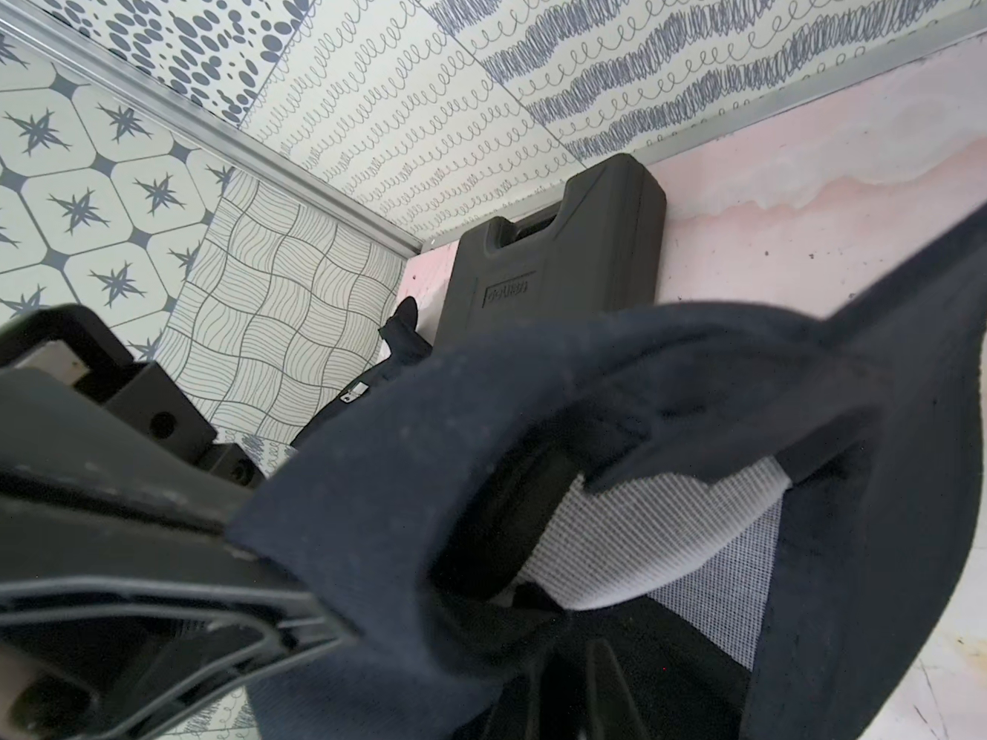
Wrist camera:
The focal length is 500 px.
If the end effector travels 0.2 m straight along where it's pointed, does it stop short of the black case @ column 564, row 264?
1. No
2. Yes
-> 2
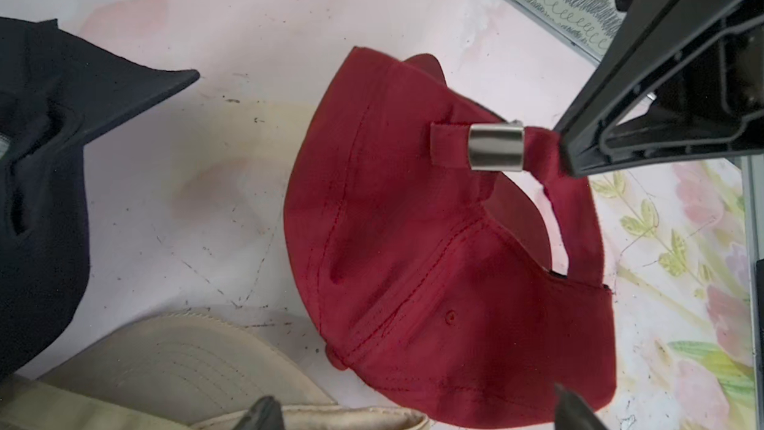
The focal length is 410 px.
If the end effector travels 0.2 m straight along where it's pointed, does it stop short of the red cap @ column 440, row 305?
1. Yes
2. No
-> 2
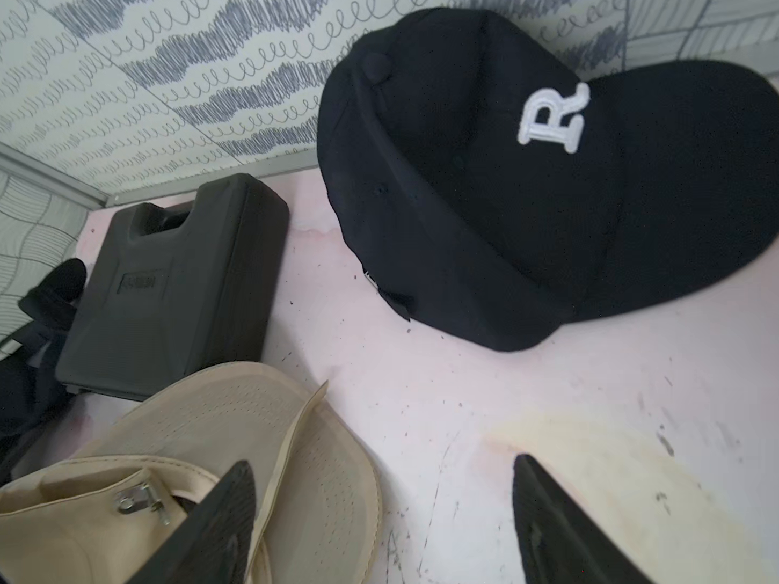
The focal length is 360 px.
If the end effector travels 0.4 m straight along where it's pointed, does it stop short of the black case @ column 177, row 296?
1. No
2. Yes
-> 1
